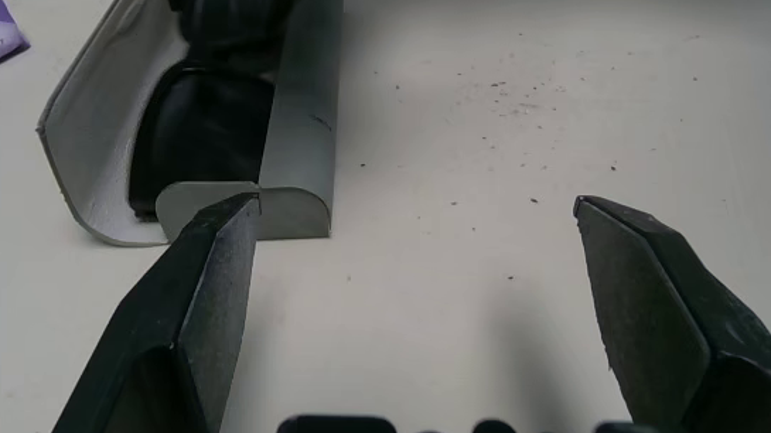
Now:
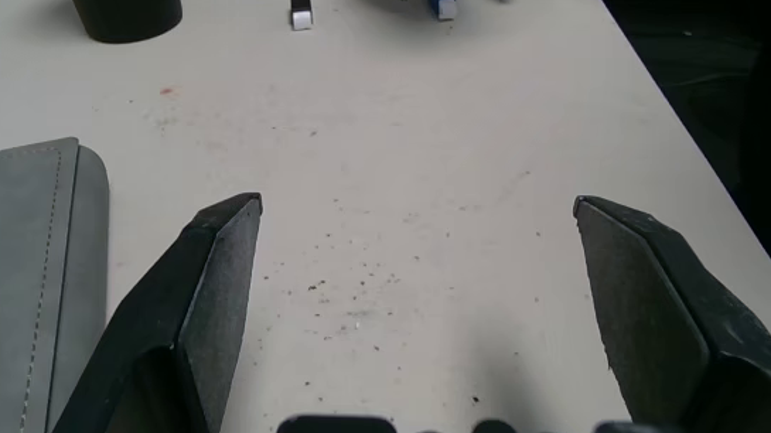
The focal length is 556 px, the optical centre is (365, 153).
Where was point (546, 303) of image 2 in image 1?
[690, 125]
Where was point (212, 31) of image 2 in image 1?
out of view
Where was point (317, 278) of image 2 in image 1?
[500, 82]
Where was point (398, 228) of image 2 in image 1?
[571, 60]
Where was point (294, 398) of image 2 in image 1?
[475, 147]
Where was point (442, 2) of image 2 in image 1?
out of view
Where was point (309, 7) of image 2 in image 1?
out of view
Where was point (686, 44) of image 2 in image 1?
out of view
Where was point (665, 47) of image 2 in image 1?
out of view
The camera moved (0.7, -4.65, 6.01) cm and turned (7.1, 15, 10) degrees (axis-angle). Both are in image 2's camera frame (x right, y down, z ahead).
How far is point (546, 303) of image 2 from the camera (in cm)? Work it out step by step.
Same point in image 1: (690, 125)
Lens distortion: small
Without the rotation = (690, 125) rotated by (-7.1, -15, -10) degrees = (514, 155)
Parallax in y = 155 - 303 = -148 px
Pixels from centre = 155 - 153 = 2 px
Depth = (focal length * move down - pixels from centre * move ahead) / parallax = (556 * (-4.65) - 2 * 6.01) / (-148) = (-2585.4 - 12.02) / (-148) = -2597.42 / (-148) = 17.6 cm
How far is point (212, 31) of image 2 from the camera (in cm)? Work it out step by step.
Same point in image 1: out of view, so can't triangulate
Estimated depth ≈ 33.6 cm
